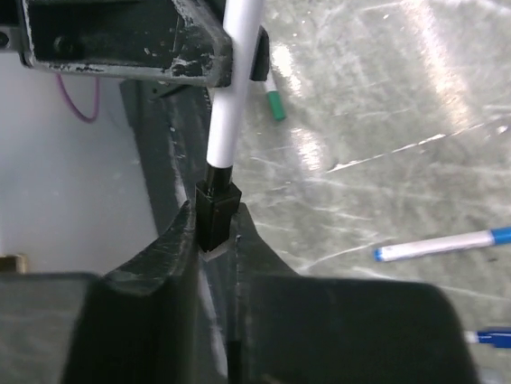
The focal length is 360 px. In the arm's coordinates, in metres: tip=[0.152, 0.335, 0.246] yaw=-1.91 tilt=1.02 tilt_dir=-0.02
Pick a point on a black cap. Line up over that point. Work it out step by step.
Black cap: at (216, 212)
Spot straight below the gripper: (333, 198)
Offset right in the image ≈ 0.015 m (as if seen from straight overhead; perspective puts the point's pixel left of the landing spot)
Offset up in the image ≈ 0.001 m
Image right, in the arm's axes = (cos(yaw), sin(yaw)) = (cos(-1.91), sin(-1.91)) = (-0.333, -0.943)
Image up, in the arm's axes = (-sin(yaw), cos(yaw)) = (0.943, -0.333)
Move = offset right × image right + offset up × image up = 0.015 × (-0.333, -0.943) + 0.001 × (0.943, -0.333) = (-0.004, -0.014) m
New position = tip + move = (0.152, 0.335) + (-0.004, -0.014) = (0.148, 0.321) m
Length of the move = √((-0.004)² + (-0.014)²) = 0.015 m
Lined up to begin with (within 0.02 m)? 0.015 < 0.02, so yes
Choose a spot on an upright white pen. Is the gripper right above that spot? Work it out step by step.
Upright white pen: at (240, 59)
Spot straight below the gripper: (333, 198)
Offset right in the image ≈ 0.036 m (as if seen from straight overhead; perspective puts the point's pixel left of the landing spot)
Offset up in the image ≈ 0.042 m
Image right, in the arm's axes = (cos(yaw), sin(yaw)) = (cos(-1.91), sin(-1.91)) = (-0.333, -0.943)
Image up, in the arm's axes = (-sin(yaw), cos(yaw)) = (0.943, -0.333)
Move = offset right × image right + offset up × image up = 0.036 × (-0.333, -0.943) + 0.042 × (0.943, -0.333) = (0.028, -0.048) m
New position = tip + move = (0.152, 0.335) + (0.028, -0.048) = (0.180, 0.287) m
Length of the move = √(0.028² + (-0.048)²) = 0.056 m
Lined up (within 0.02 m)? 0.056 ≥ 0.02, so no
